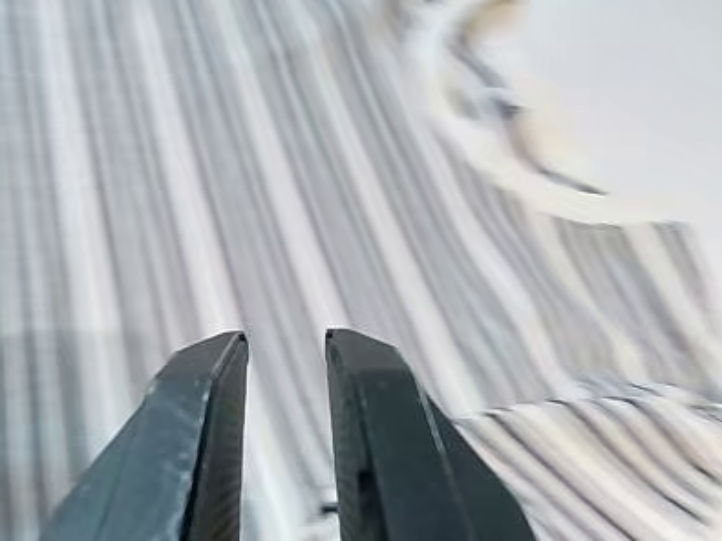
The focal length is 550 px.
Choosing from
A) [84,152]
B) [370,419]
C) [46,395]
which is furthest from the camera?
[84,152]

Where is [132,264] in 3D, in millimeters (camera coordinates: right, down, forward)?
(-76, -2, 178)

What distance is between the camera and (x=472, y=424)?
0.190 metres

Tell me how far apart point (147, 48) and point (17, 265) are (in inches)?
4.50

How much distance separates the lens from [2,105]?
194 mm

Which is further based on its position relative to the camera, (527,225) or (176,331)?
(527,225)

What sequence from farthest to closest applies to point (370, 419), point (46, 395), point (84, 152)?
point (84, 152) → point (46, 395) → point (370, 419)

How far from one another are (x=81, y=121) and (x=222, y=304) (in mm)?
91

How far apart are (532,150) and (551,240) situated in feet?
0.167

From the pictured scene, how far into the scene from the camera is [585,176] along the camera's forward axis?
0.282 m

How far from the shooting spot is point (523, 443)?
193 millimetres

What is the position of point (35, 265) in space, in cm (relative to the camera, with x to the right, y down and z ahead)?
(-10.4, -0.2, 16.7)

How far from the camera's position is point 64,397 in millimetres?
150

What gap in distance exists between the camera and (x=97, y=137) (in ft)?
0.655

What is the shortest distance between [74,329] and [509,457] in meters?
0.146

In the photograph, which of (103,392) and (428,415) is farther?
(103,392)

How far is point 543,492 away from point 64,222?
0.182 meters

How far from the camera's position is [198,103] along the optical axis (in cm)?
22.4

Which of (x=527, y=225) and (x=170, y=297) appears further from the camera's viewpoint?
(x=527, y=225)

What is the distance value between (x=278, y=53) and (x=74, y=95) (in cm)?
9.2

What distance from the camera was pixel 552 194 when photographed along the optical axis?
0.877 feet

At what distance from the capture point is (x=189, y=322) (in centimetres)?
17.4

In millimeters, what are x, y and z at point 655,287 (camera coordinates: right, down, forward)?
(125, 8, 256)
